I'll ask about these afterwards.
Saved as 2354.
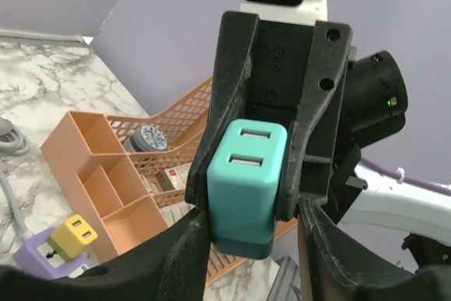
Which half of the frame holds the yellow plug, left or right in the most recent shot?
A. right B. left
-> B.
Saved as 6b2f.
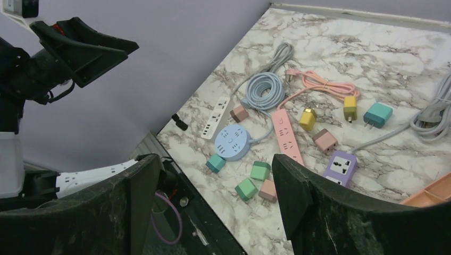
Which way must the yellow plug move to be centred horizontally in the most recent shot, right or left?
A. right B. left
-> B.
